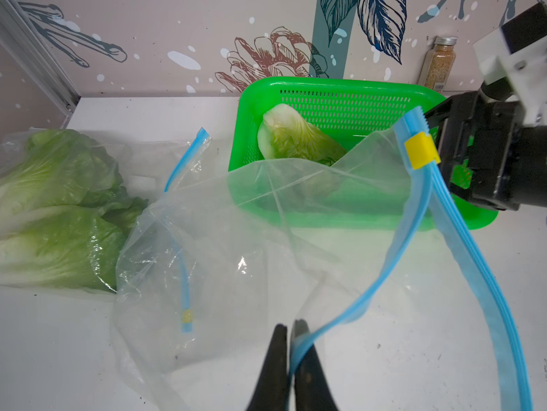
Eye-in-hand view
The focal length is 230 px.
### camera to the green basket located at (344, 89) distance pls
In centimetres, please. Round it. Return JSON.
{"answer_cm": 41}

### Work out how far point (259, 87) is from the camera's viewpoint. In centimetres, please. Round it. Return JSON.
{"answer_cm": 40}

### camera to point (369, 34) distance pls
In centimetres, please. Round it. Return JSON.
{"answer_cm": 49}

